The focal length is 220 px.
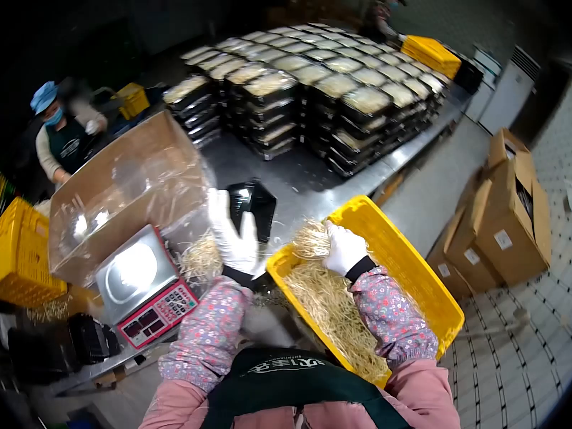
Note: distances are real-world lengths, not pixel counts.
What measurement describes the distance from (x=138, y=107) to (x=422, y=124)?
282.4cm

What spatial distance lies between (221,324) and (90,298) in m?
0.72

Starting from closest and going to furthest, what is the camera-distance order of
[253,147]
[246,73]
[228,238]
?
[228,238] → [246,73] → [253,147]

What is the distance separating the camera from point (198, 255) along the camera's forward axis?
2.131ft

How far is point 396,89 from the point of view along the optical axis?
648 millimetres

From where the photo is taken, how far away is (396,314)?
0.34 metres

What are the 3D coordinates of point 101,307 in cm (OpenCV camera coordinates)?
(-70.4, 36.3, 56.4)

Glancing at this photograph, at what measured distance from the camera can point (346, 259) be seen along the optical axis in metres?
0.42

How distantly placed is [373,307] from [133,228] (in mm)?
708

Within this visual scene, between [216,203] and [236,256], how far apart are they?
3.89 inches

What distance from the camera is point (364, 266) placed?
16.47 inches

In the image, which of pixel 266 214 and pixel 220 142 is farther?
pixel 220 142

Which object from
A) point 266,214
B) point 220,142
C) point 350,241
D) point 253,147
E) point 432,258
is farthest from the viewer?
point 432,258

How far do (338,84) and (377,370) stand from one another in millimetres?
960

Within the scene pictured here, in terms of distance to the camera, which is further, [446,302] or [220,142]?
[220,142]

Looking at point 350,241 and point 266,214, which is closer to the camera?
point 350,241

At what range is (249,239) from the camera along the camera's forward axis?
0.38m

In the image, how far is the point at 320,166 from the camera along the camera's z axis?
854 mm

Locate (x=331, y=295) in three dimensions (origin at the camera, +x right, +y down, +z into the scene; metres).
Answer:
(0.151, 0.265, 0.674)

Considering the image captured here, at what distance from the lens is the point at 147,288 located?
525 millimetres

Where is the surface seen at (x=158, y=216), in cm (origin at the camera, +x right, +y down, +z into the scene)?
(-43.0, 0.8, 65.7)

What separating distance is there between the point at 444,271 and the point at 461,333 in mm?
501

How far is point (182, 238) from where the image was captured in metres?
0.71
